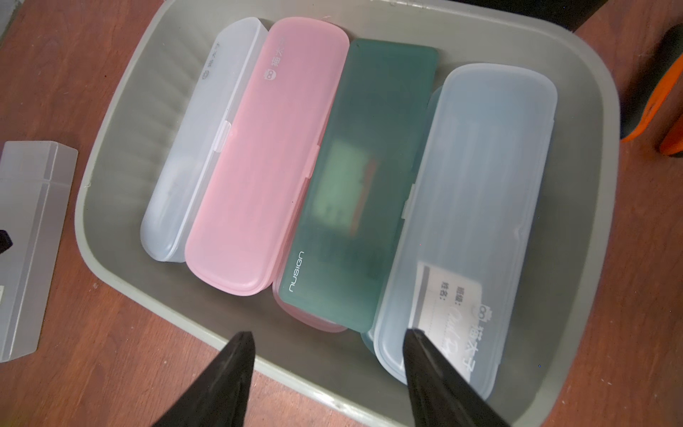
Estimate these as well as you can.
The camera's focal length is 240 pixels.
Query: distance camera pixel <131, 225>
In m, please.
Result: 0.218 m
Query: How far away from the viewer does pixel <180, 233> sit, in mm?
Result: 199 mm
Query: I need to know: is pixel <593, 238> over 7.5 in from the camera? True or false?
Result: False
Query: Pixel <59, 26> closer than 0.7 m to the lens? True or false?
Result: True
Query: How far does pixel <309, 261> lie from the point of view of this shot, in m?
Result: 0.173 m
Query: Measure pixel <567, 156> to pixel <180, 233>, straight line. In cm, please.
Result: 28.7 cm
